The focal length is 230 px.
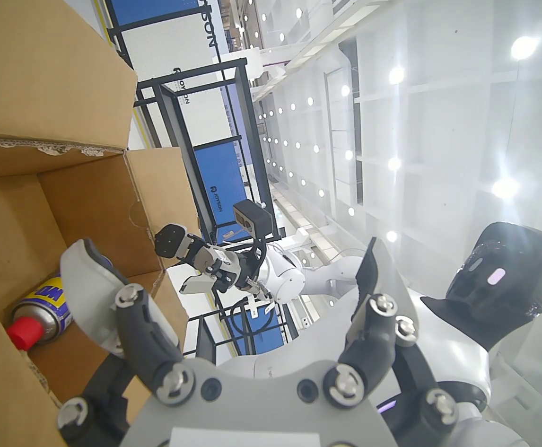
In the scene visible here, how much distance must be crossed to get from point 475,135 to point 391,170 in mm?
1735

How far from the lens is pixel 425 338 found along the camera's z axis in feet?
1.313

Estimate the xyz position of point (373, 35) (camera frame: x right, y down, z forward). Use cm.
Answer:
(231.0, -422.8, 504.2)

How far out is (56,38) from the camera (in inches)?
6.57

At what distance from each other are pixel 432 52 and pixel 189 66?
14.670ft

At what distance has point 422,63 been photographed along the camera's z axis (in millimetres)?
4330

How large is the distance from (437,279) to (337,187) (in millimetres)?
3672

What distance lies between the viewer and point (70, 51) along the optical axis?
18.7 centimetres

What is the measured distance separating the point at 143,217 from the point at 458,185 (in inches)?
217.02

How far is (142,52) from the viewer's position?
2330mm

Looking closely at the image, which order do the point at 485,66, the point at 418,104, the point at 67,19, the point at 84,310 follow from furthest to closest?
the point at 418,104
the point at 485,66
the point at 67,19
the point at 84,310

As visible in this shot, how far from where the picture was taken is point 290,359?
50.1 cm

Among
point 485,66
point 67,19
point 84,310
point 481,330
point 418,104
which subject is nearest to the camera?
point 84,310

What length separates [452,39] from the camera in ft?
12.412

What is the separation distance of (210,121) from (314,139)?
5545mm

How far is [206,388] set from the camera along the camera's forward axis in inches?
2.32

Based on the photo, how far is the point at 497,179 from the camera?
3.841 m

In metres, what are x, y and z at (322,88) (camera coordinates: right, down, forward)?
(1.527, -3.973, 6.734)

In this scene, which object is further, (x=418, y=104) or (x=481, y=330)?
(x=418, y=104)

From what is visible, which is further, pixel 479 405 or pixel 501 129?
pixel 501 129

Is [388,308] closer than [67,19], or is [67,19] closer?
[388,308]

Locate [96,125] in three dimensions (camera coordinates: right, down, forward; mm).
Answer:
(-212, -120, 260)

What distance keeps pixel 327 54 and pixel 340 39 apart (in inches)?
22.72
